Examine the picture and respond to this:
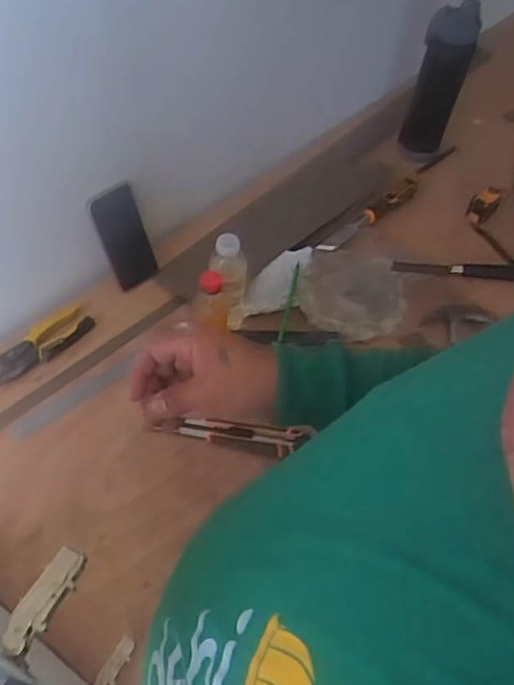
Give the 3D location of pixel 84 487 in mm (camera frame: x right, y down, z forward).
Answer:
(-249, 210, 859)

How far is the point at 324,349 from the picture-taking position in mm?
504

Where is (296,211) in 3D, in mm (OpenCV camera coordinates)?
(71, -243, 1227)

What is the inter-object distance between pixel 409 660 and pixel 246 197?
42.09 inches

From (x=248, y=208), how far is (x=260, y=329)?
28.5 cm

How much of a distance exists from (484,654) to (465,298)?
3.225 ft

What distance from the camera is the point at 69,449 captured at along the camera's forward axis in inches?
34.42

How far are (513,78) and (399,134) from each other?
32.5 centimetres

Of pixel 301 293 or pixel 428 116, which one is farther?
pixel 428 116

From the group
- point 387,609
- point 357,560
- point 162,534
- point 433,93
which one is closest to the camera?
point 387,609

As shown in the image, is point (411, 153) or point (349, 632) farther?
point (411, 153)

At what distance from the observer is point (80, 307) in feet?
3.424

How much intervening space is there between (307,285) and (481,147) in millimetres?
531

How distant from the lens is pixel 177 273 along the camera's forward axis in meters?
1.091

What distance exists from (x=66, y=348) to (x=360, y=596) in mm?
848

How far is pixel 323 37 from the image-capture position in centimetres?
153.3

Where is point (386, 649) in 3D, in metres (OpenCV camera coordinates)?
(0.042, 0.099, 0.192)

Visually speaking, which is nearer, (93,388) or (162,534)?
(162,534)

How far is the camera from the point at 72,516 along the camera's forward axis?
84.4 cm

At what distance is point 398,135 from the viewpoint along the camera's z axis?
1.281 metres

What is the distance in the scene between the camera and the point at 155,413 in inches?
19.74

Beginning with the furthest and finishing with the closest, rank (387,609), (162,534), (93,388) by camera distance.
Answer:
(93,388)
(162,534)
(387,609)

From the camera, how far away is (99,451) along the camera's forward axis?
883mm
